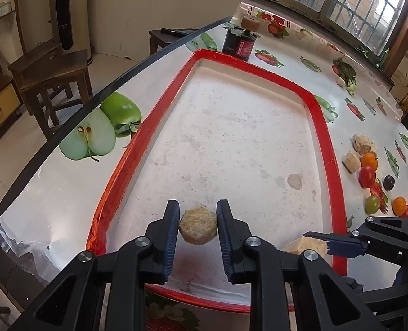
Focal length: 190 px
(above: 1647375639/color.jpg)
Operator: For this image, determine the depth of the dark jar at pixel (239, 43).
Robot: 29.5 cm
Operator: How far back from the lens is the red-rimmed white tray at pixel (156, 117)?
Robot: 17.0 cm
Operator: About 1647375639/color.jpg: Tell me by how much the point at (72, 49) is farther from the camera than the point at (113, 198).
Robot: 105.8 cm
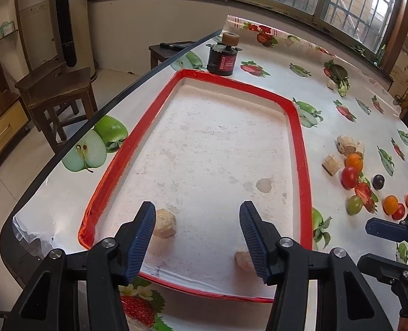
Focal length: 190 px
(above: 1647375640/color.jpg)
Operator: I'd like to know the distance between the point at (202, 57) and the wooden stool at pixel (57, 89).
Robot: 83.2 cm
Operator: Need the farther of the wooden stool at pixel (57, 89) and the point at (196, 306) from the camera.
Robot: The wooden stool at pixel (57, 89)
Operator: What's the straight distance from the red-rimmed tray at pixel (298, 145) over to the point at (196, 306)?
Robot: 23.0 cm
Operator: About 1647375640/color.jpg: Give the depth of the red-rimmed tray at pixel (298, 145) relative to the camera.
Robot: 24.3 cm
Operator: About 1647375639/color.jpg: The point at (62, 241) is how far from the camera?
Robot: 10.5 cm
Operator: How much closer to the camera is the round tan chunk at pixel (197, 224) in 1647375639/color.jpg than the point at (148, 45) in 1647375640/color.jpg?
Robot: 130.3 cm
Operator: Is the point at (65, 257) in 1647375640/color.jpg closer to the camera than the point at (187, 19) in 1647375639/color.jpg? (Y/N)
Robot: Y
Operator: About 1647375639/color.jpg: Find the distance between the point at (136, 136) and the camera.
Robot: 14.0 cm
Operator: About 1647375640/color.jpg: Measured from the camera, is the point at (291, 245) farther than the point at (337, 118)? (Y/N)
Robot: N
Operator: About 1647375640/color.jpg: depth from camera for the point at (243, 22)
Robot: 45.0 cm
